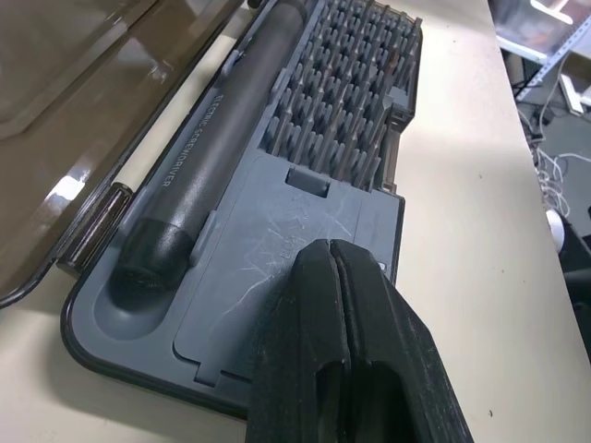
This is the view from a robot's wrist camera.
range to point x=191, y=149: 0.111 m.
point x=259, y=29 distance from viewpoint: 0.157 m.
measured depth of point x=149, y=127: 0.129 m.
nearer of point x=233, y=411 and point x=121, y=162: Point x=233, y=411.
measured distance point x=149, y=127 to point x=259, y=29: 0.068 m.
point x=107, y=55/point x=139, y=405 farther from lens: Point x=107, y=55.
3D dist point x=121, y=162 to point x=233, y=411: 0.084 m.
